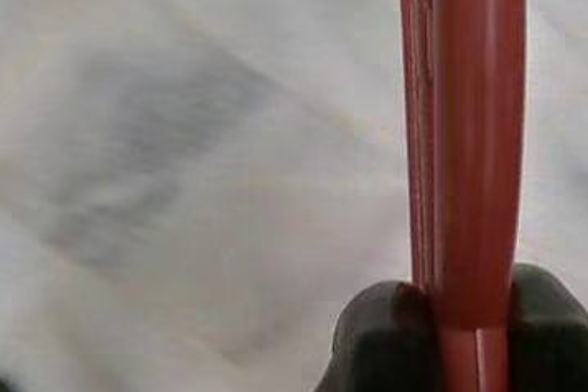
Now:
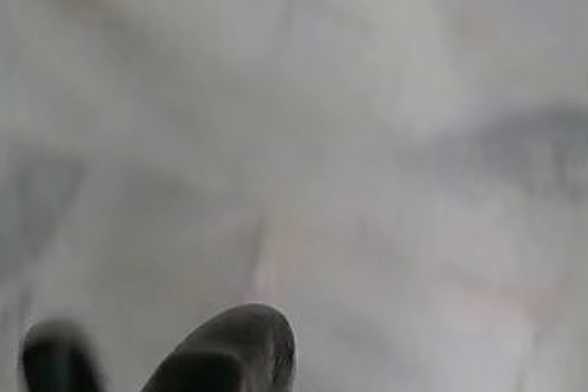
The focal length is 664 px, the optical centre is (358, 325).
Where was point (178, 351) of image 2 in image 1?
on the gripper
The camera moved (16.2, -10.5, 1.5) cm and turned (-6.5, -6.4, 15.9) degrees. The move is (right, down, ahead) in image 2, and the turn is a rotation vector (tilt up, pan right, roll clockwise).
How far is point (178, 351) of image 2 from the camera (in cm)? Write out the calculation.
Same point in image 1: it moves with the camera, so can't triangulate
Depth ≈ 8.0 cm
